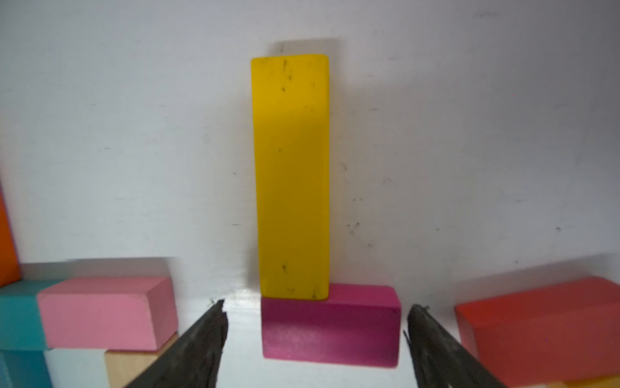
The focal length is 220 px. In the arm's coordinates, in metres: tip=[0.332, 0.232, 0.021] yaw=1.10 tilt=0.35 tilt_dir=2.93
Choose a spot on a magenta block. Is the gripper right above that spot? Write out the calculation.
Magenta block: at (330, 330)
Spot straight below the gripper: (321, 316)
Gap right in the image ≈ 0.004 m
Gap up in the image ≈ -0.006 m
Image right, in the arm's axes = (cos(yaw), sin(yaw)) = (cos(1.10), sin(1.10)) = (0.454, 0.891)
Image up, in the arm's axes = (-sin(yaw), cos(yaw)) = (-0.891, 0.454)
Move = gap right × image right + gap up × image up = 0.004 × (0.454, 0.891) + (-0.006) × (-0.891, 0.454) = (0.007, 0.001) m
Goal = tip + move = (0.332, 0.232) + (0.007, 0.001) = (0.339, 0.233) m
Length of the move = √(0.007² + 0.001²) = 0.007 m
Lined up (within 0.02 m)? 0.007 < 0.02, so yes
